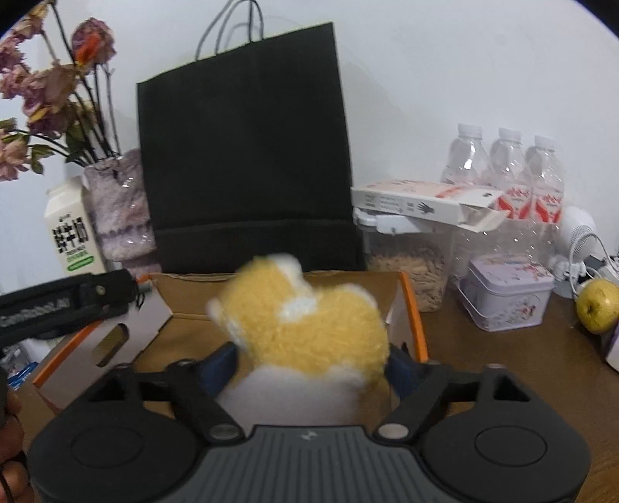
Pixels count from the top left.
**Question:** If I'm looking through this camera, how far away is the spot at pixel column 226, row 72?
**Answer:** 23.0 centimeters

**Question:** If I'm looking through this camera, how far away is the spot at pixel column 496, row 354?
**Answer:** 25.1 centimeters

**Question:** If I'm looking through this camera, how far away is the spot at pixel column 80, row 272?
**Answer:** 33.2 centimeters

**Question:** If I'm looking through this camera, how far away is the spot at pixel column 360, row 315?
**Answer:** 11.0 centimeters

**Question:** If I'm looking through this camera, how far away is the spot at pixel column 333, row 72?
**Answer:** 20.6 centimeters

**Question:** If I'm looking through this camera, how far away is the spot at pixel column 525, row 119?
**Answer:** 27.3 centimeters

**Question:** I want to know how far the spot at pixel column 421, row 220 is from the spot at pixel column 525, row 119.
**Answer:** 25.7 centimeters

